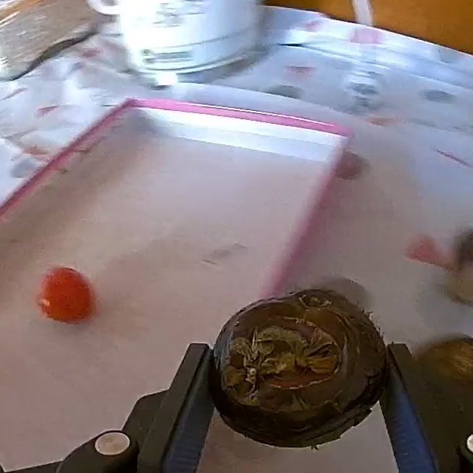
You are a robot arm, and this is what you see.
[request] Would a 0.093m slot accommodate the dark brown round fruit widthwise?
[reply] yes
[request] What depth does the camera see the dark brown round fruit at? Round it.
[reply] 0.10m
